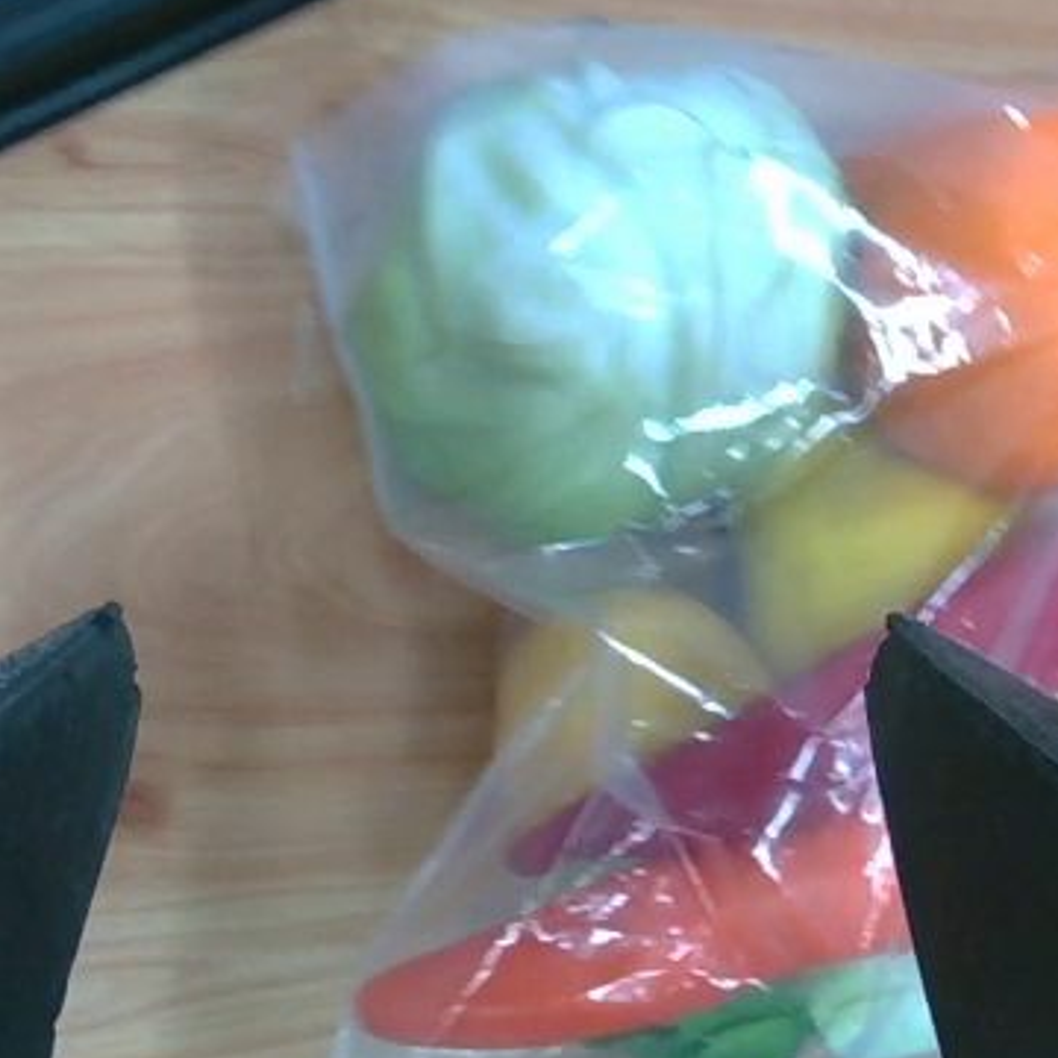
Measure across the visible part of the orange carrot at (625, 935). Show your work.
Physical size ≈ 2.6 cm
Endpoints: (608, 880), (655, 1026)
Size in pixels = √((655 - 608)² + (1026 - 880)²) = 153 px
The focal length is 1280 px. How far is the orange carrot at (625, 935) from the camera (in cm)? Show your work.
Distance = focal length · physical size / size in pixels = 1280 · 2.6 / 153 = 21.8 cm
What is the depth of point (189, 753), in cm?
26.7
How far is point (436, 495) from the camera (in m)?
0.236
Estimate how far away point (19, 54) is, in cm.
24.2
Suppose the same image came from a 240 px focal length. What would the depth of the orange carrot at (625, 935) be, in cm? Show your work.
Distance = focal length · physical size / size in pixels = 240 · 2.6 / 153 = 4.1 cm
